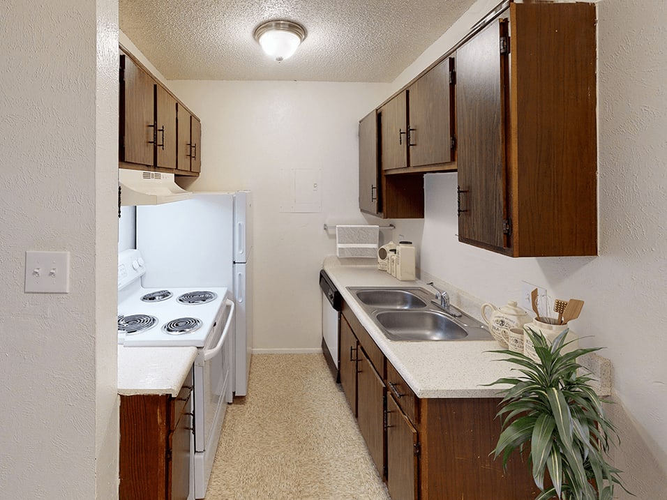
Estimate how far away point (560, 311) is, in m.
1.550
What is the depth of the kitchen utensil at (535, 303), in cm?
167.5
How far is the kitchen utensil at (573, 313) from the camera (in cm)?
150.4
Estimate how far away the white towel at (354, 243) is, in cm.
391.8
